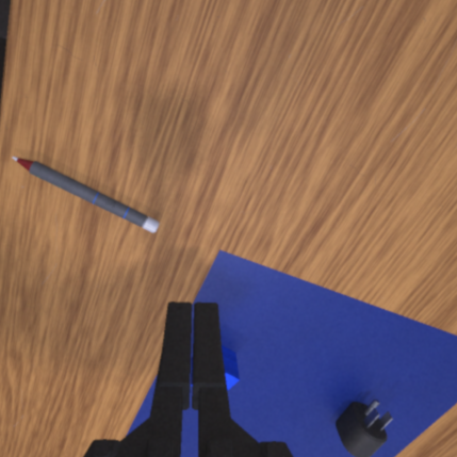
The planar move that aligns the end effector with the plug at x=362, y=428 is 13.8 cm right and 16.8 cm down.
The off-center distance of the pen at x=88, y=194 from the gripper centerline is 6.4 cm left.
Lining the jaws up with the spot at x=2, y=351 requires a translation of 15.7 cm left and 10.7 cm down.
